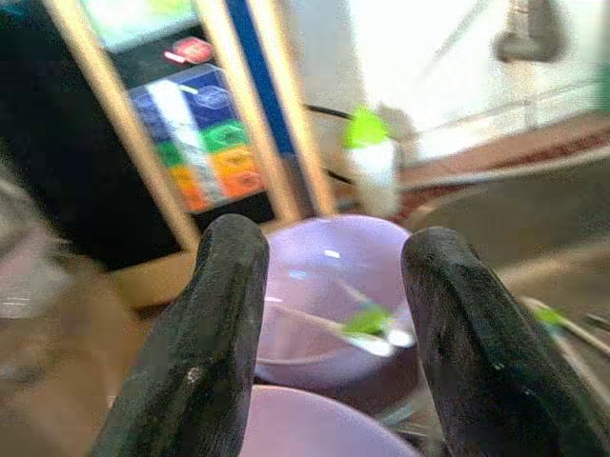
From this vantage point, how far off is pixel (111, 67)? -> 26.0 centimetres
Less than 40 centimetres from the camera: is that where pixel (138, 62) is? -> Yes
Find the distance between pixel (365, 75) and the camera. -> 44.7 centimetres
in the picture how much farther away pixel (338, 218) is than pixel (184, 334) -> 24.8 centimetres
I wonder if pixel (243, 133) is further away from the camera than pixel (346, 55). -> No
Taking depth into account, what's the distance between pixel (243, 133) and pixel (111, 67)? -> 9.9 centimetres
